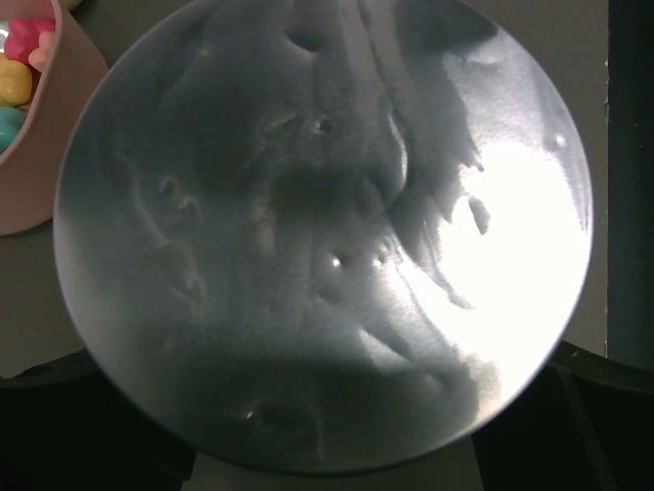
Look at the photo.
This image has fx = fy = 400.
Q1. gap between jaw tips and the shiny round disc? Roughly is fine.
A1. Around 4 inches, I'd say.

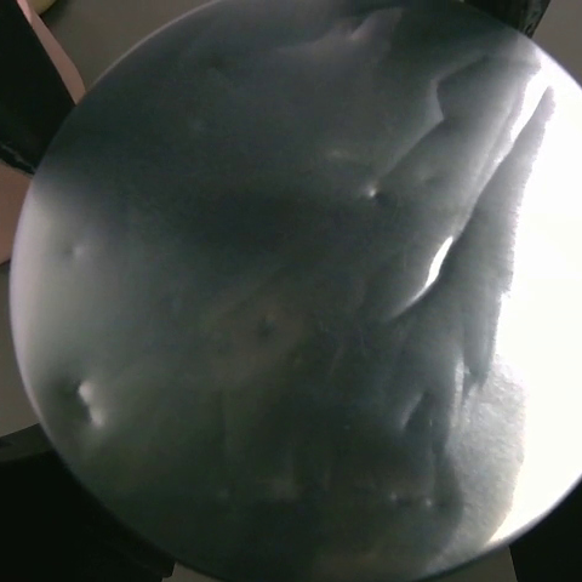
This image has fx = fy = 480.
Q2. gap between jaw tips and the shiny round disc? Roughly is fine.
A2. Around 4 inches, I'd say.

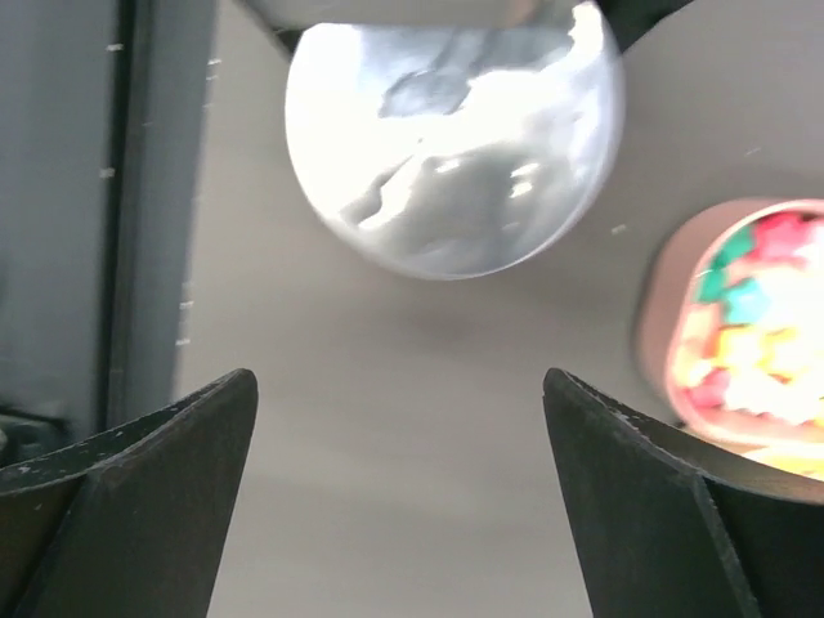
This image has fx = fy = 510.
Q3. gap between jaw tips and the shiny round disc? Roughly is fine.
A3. Around 3 inches, I'd say.

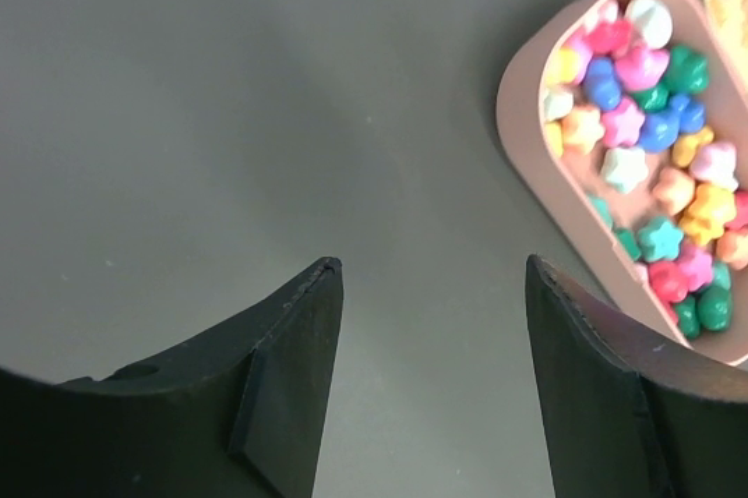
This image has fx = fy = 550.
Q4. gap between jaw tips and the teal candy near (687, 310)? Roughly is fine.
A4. Around 8 inches, I'd say.

